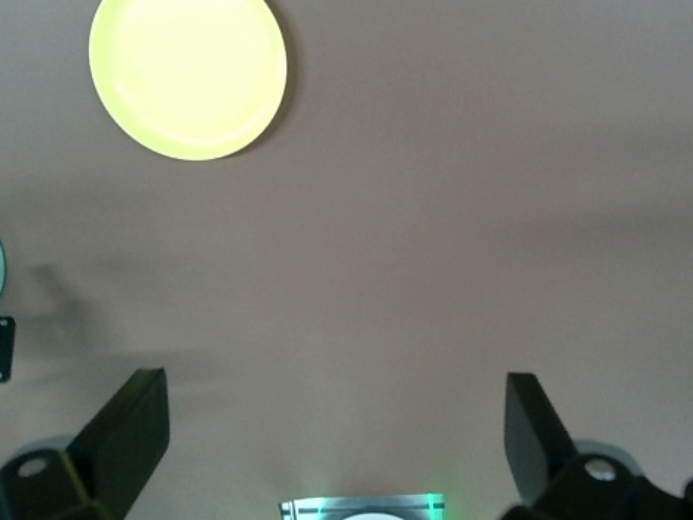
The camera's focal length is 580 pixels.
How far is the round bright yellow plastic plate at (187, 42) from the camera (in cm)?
54.2
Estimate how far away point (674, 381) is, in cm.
62.6
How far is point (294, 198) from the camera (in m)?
0.58
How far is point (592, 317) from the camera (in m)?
0.61
